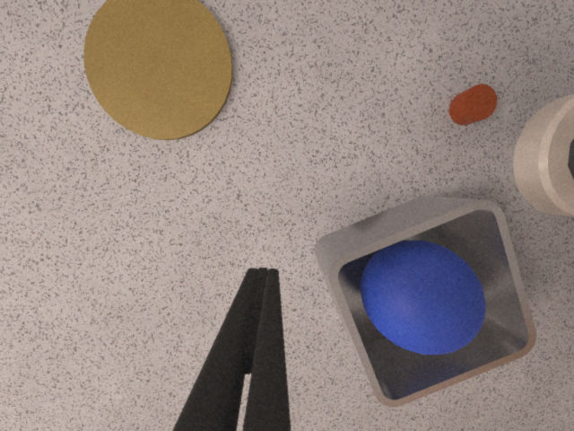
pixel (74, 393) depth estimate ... 7 inches
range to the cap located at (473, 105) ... 6 inches
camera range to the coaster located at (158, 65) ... 6 inches
